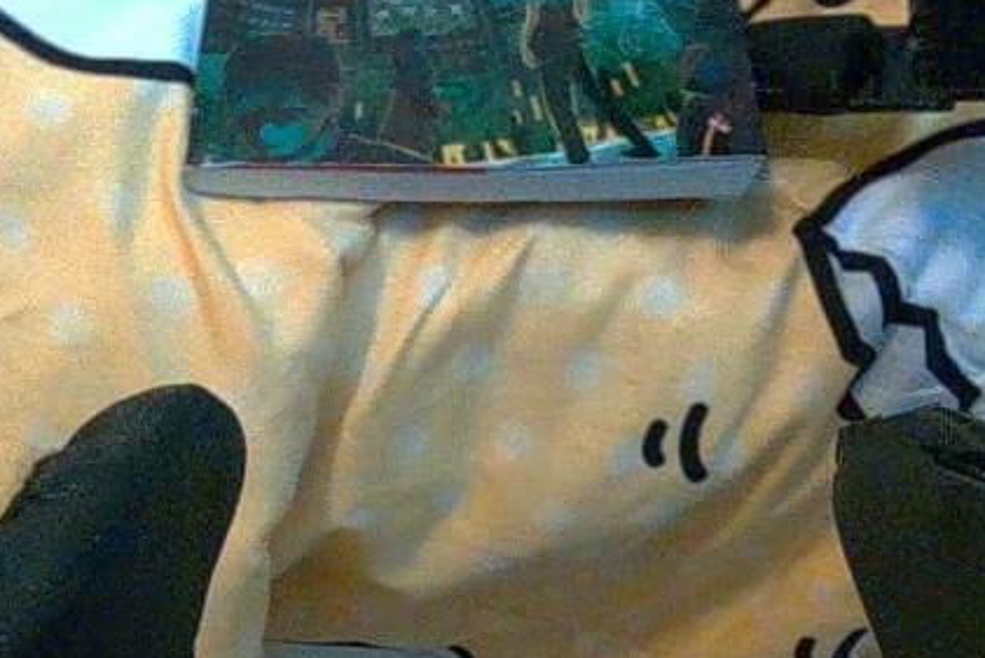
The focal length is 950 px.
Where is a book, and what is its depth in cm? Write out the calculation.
Pixel: (455, 17)
Edge pixels: (207, 4), (735, 4)
Span in pixels = 735 - 207 = 528 px
Actual span ~ 14.2 cm
Distance = focal length * actual span / span in pixels = 950 * 14.2 / 528 = 25.5 cm
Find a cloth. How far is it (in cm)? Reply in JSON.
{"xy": [532, 579], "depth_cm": 30.7}
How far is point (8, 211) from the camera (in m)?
0.236
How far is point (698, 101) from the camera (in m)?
0.242
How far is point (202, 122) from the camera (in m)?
0.239
